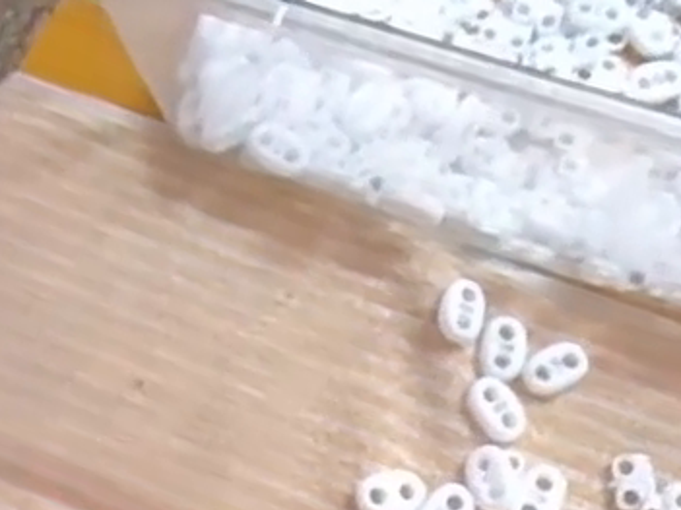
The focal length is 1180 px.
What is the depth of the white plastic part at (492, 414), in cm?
38.4
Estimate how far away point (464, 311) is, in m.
0.39
